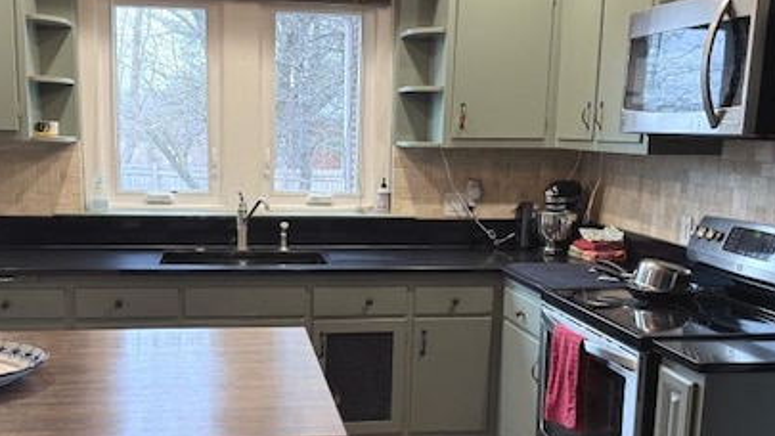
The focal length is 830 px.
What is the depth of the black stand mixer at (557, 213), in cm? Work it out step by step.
Edge pixels: (570, 179), (545, 256)
Actual span ≈ 40.0 cm
Apparent span = √((570 − 545)² + (256 − 179)²) = 81 px
Depth = focal length × actual span ÷ apparent span = 830 × 40.0 ÷ 81 = 409.9 cm
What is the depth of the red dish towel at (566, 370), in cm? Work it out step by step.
Edge pixels: (567, 326), (560, 426)
Actual span ≈ 34.9 cm
Apparent span = √((567 − 560)² + (426 − 326)²) = 100 px
Depth = focal length × actual span ÷ apparent span = 830 × 34.9 ÷ 100 = 289.7 cm
